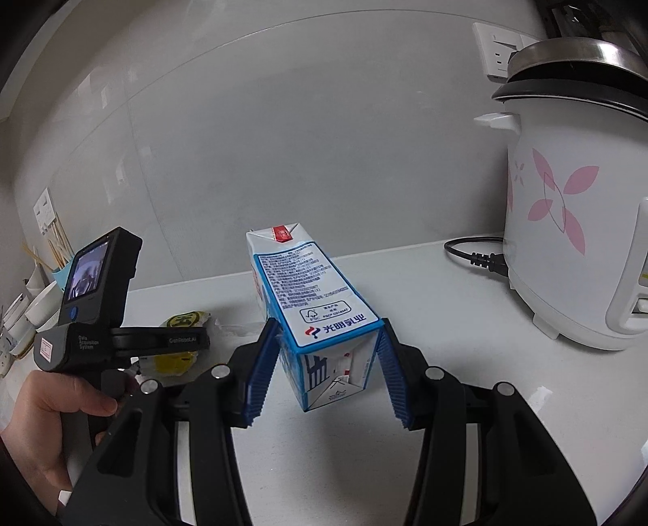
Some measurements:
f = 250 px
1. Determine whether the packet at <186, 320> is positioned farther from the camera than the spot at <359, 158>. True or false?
False
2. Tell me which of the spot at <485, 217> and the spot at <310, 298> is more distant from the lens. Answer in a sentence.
Of the spot at <485, 217> and the spot at <310, 298>, the one sitting further away is the spot at <485, 217>.
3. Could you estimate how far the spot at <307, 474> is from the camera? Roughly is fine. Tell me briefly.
The spot at <307, 474> is at a depth of 5 inches.
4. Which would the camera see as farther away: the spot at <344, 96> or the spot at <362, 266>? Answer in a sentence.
Checking the spot at <344, 96> against the spot at <362, 266>, the farther from the camera turns out to be the spot at <362, 266>.
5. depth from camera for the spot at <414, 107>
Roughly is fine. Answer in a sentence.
From the lens, the spot at <414, 107> is about 10 inches away.
